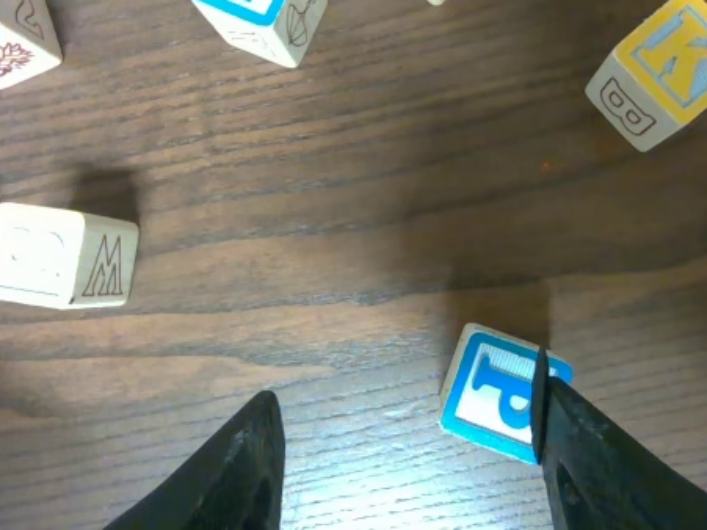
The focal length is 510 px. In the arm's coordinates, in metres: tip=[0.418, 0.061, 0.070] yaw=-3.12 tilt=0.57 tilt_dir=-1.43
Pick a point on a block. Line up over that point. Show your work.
Block: pixel (682, 58)
Where the gripper would land: (417, 381)
Error right in the image ≈ 0.077 m
Error up in the image ≈ 0.093 m
Image right, in the arm's axes = (cos(yaw), sin(yaw)) = (cos(-3.12), sin(-3.12)) = (-1.000, -0.022)
Image up, in the arm's axes = (-sin(yaw), cos(yaw)) = (0.022, -1.000)
Move = error right * image right + error up * image up = 0.077 * (-1.000, -0.022) + 0.093 * (0.022, -1.000) = (-0.075, -0.095) m
New position = tip + move = (0.418, 0.061) + (-0.075, -0.095) = (0.343, -0.034) m
Length of the move = sqrt((-0.075)^2 + (-0.095)^2) = 0.121 m
Lined up already (within 0.02 m)? 0.121 >= 0.02, so no
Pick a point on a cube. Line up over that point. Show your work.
Cube: pixel (60, 261)
Where the gripper would land: (417, 381)
Error right in the image ≈ -0.107 m
Error up in the image ≈ 0.037 m
Image right, in the arm's axes = (cos(yaw), sin(yaw)) = (cos(-3.12), sin(-3.12)) = (-1.000, -0.022)
Image up, in the arm's axes = (-sin(yaw), cos(yaw)) = (0.022, -1.000)
Move = error right * image right + error up * image up = -0.107 * (-1.000, -0.022) + 0.037 * (0.022, -1.000) = (0.108, -0.035) m
New position = tip + move = (0.418, 0.061) + (0.108, -0.035) = (0.526, 0.026) m
Length of the move = sqrt(0.108^2 + (-0.035)^2) = 0.114 m
Lined up already (within 0.02 m)? 0.114 >= 0.02, so no
